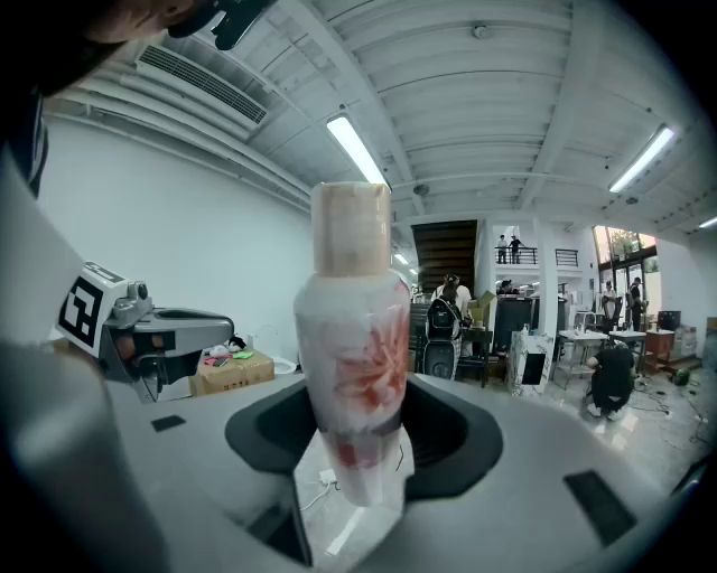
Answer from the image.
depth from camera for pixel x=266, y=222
2.09 m

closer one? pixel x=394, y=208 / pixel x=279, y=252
pixel x=279, y=252

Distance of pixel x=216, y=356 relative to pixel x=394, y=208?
3.26 m

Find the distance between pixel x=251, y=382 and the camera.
1.08 m

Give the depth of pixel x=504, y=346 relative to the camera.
2.21 m

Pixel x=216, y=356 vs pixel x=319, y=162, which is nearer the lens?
pixel x=216, y=356

